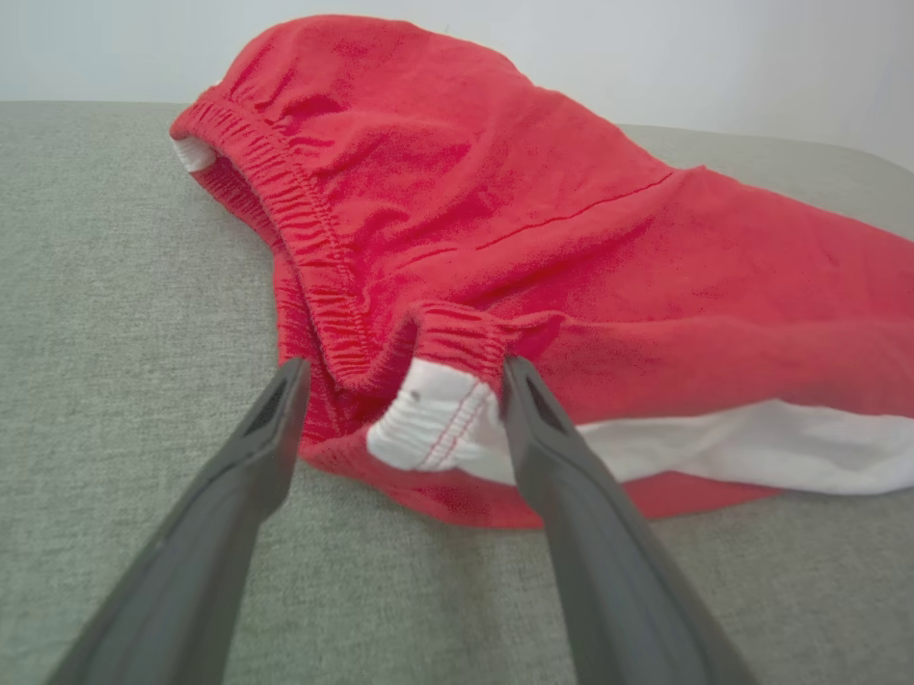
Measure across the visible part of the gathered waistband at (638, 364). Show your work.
Actual size ≈ 30.3 cm
Endpoints: (177, 155), (909, 488)
Size in pixels = √((909 − 177)² + (488 − 155)²) = 804 px
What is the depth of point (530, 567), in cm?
12.5
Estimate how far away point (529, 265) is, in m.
0.18
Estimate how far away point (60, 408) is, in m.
0.14
